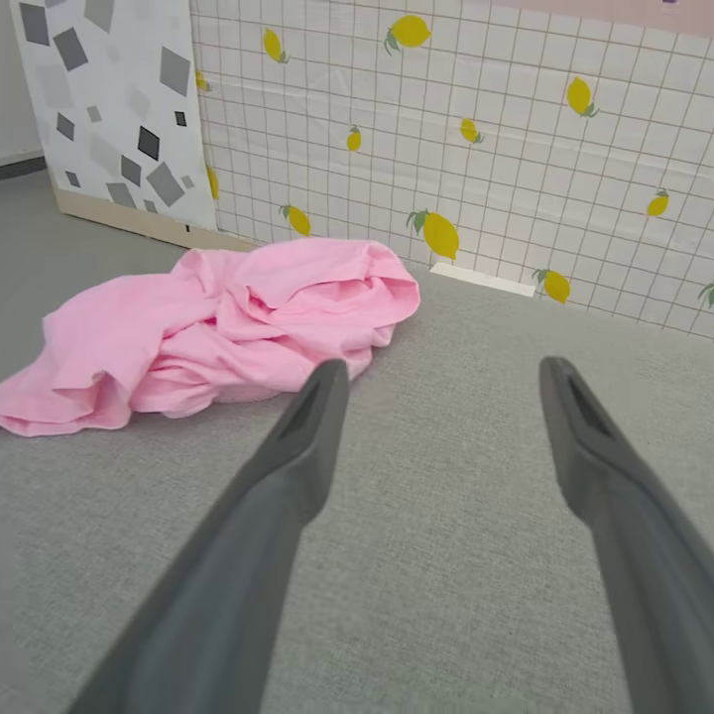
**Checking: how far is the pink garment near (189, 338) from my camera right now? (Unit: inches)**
10.9 inches

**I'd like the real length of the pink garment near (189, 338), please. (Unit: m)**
0.270 metres

